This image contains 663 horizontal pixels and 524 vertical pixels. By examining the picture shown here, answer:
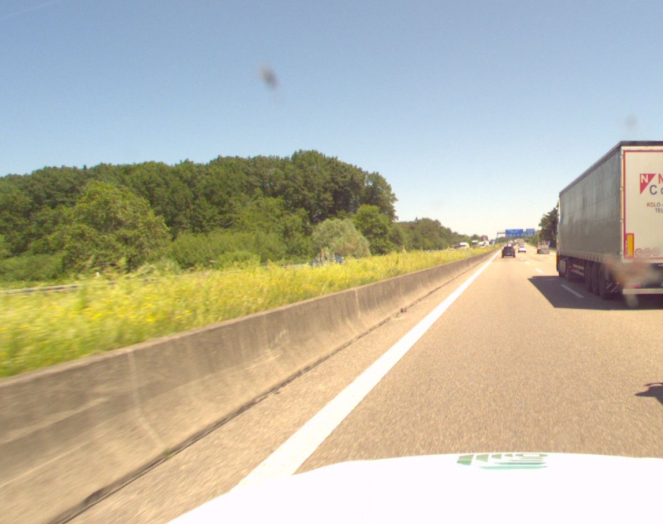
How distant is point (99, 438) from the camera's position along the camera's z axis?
437 cm

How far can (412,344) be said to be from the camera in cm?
936

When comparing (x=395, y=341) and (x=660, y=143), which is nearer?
(x=395, y=341)

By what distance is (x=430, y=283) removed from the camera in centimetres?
2037

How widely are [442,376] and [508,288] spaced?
14952mm

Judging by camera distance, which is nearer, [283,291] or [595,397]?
[595,397]

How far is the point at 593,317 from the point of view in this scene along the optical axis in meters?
11.4

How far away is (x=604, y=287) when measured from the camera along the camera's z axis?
1448 cm

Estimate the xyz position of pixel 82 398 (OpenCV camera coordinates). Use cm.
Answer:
(-153, 88, 436)

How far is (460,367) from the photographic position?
289 inches

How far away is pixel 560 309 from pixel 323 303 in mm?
7339

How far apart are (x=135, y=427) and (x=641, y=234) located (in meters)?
10.1

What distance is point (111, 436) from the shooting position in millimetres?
4446

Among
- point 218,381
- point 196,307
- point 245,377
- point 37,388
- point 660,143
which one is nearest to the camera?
point 37,388

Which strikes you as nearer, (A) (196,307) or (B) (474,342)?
(A) (196,307)

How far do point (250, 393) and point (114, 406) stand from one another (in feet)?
5.94

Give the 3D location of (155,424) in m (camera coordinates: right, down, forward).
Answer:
(-1.22, 1.20, 4.82)

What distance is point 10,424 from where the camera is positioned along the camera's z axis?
148 inches

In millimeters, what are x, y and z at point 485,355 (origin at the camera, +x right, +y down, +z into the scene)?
(2273, 1380, 8002)

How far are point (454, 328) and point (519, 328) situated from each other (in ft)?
4.25

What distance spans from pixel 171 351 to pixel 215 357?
2.34 ft

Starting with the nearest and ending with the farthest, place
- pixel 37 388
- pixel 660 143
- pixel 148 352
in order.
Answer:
pixel 37 388, pixel 148 352, pixel 660 143

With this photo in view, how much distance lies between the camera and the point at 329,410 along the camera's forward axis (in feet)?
19.1
